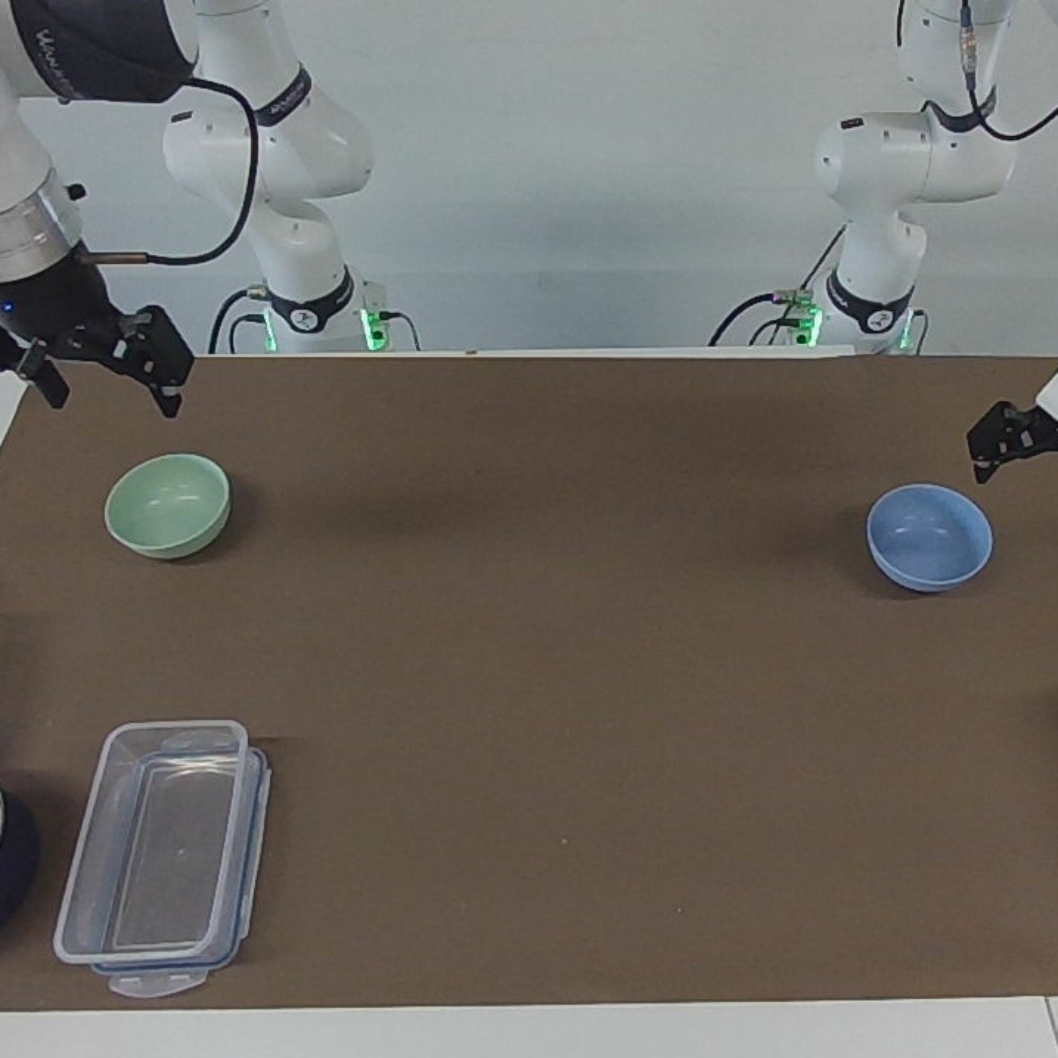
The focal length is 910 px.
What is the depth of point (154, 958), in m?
0.79
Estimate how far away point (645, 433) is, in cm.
117.3
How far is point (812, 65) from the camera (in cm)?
156.3
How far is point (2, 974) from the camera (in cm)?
79.0
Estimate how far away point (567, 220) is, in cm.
179.3
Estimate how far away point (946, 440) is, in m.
1.17
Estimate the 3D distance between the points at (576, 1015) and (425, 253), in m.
1.49
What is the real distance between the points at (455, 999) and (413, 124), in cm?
142.4
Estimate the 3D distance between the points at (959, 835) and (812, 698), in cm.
18.9
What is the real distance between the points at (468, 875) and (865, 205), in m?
0.93
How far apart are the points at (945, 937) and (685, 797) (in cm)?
26.2
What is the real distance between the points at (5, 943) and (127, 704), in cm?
23.4
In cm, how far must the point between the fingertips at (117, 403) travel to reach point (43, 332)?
12.6
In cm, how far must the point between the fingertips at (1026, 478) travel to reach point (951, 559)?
19.0
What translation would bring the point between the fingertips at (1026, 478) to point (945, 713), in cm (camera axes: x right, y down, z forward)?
-5.0, 24.2, 7.4
